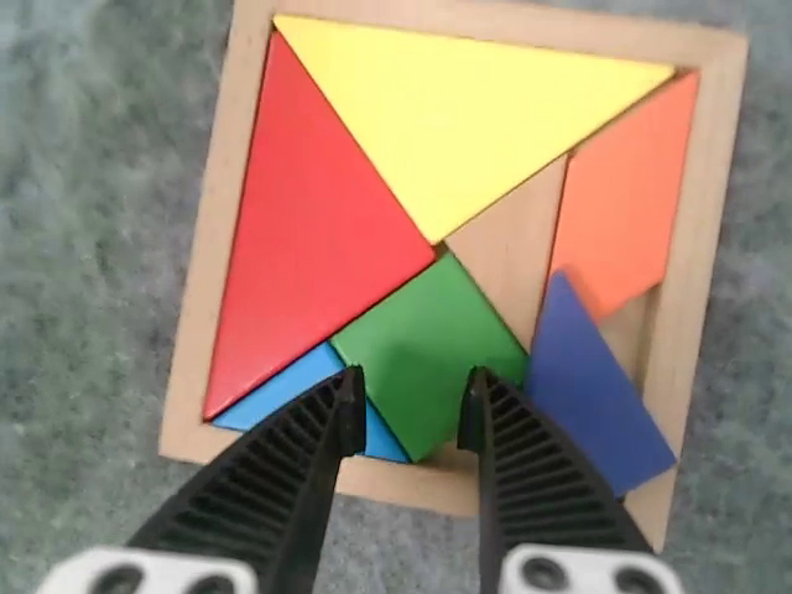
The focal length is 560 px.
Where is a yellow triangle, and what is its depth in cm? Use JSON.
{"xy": [458, 105], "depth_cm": 13.4}
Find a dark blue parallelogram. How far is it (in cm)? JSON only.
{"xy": [594, 396], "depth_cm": 12.7}
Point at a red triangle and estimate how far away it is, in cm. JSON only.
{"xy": [316, 235], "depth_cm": 13.7}
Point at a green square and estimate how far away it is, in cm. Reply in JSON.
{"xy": [427, 340], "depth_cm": 13.3}
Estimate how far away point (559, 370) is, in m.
0.128
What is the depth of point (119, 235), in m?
0.150
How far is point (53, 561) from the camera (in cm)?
15.1
